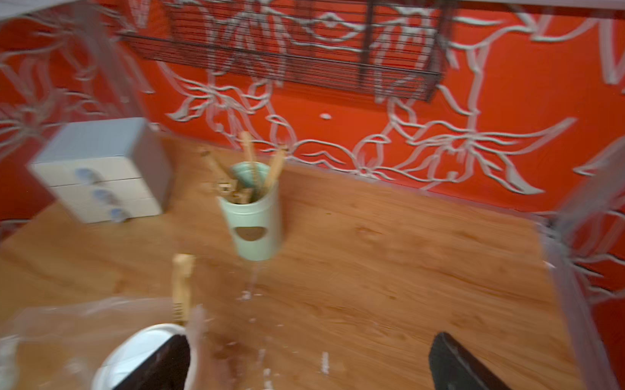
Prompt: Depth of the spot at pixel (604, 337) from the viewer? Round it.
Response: Close to 46 centimetres.

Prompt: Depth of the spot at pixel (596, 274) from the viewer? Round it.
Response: Close to 49 centimetres.

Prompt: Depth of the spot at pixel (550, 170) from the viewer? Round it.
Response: Close to 55 centimetres.

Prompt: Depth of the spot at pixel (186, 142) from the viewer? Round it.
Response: Close to 78 centimetres.

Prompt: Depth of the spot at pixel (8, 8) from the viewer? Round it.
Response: Close to 44 centimetres.

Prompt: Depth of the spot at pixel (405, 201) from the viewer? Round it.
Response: Close to 62 centimetres.

